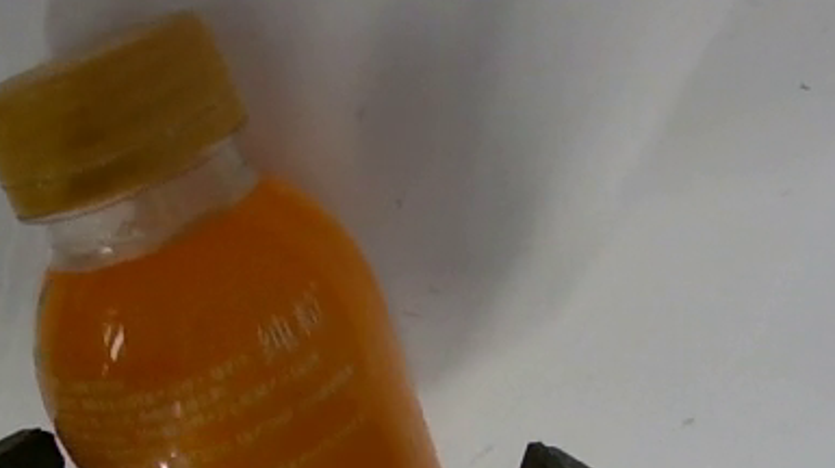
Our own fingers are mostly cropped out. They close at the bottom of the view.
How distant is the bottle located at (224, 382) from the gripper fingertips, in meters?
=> Roughly 0.03m
